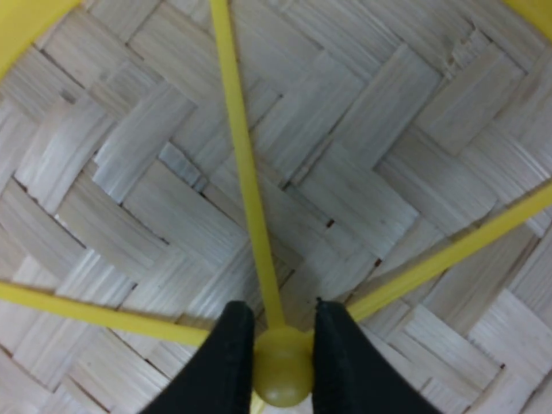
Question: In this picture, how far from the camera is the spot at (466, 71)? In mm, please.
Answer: approx. 133 mm

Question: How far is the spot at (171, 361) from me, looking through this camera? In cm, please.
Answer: approx. 13.1 cm

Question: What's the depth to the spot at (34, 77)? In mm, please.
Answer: approx. 134 mm

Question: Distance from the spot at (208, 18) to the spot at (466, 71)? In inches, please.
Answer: approx. 2.6 in

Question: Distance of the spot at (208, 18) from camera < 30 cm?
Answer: yes

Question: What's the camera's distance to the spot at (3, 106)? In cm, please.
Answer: approx. 13.4 cm

